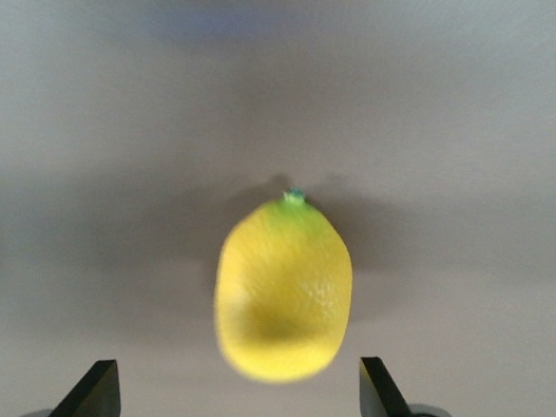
Give me the depth of pixel (253, 174).
198 mm
Which object has the greater depth, pixel (16, 237) or pixel (526, 122)?
pixel (16, 237)
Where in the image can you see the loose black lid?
I can't find the loose black lid in this picture.
Point to the yellow lemon, then give the depth in mm.
(285, 288), 157 mm
